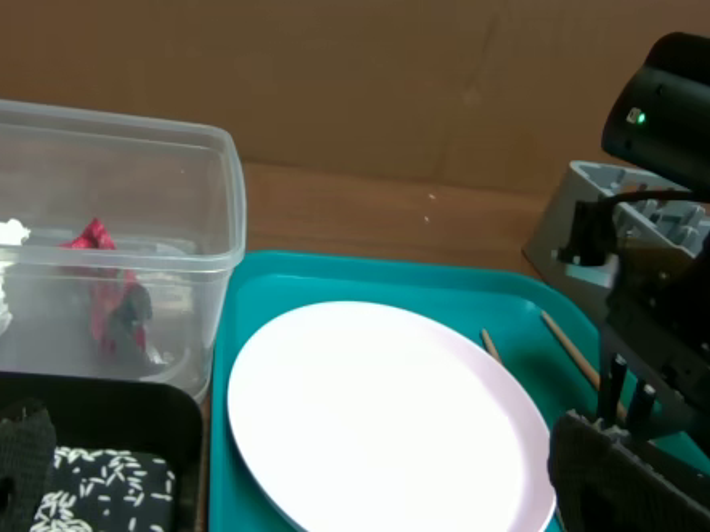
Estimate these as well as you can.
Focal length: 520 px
How do I get my jaws over to the plate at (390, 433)? Need all three directions. (Unit: cm) Use signs: + is right and up and forward. +4.9, -15.6, +14.9
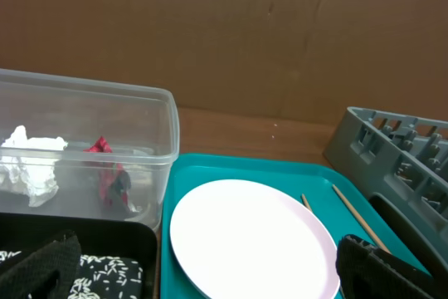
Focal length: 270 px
How do I get my jaws over to the plate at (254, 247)? Need all three directions. (Unit: cm) Count right and up and forward as positive. +4.9, -15.6, +14.9
